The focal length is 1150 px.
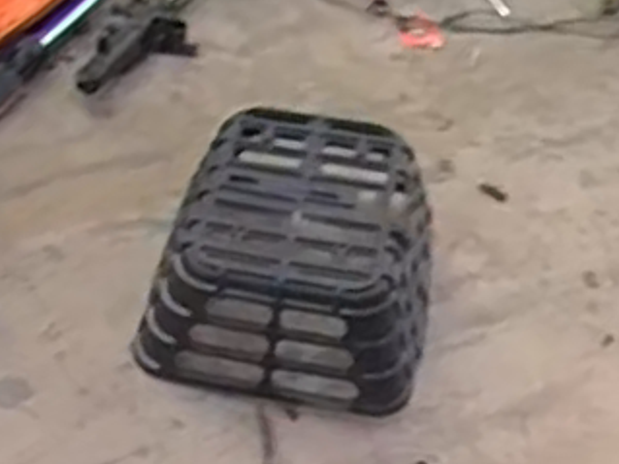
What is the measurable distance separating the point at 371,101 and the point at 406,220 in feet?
0.953

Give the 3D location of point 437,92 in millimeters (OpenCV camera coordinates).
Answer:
(150, -166, 1384)

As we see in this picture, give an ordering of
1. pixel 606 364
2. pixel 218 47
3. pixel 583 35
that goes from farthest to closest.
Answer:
1. pixel 583 35
2. pixel 218 47
3. pixel 606 364

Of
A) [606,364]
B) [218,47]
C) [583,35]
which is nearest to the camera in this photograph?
[606,364]

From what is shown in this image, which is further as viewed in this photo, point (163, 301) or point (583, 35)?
point (583, 35)

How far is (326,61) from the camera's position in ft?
4.517

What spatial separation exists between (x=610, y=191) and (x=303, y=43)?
1.284 feet

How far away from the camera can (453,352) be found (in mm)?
1104

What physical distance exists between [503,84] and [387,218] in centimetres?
40.2

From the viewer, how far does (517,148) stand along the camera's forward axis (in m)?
1.326

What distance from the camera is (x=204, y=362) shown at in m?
0.993

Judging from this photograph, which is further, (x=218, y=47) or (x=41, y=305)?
(x=218, y=47)

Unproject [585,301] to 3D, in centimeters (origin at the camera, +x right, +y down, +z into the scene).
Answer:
(27.2, 6.9, 117.6)

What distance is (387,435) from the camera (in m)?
1.013

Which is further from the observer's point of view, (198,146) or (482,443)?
(198,146)

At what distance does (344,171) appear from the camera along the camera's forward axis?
109.7cm

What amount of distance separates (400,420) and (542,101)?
1.741 feet

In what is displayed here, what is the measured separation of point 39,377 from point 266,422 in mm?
201

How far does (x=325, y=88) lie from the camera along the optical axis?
133.9 centimetres

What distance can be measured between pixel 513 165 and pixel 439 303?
0.235m

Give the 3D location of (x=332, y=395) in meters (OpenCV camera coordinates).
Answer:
(0.020, 0.142, 1.011)

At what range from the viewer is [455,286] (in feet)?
3.844

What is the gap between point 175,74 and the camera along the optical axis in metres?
1.290
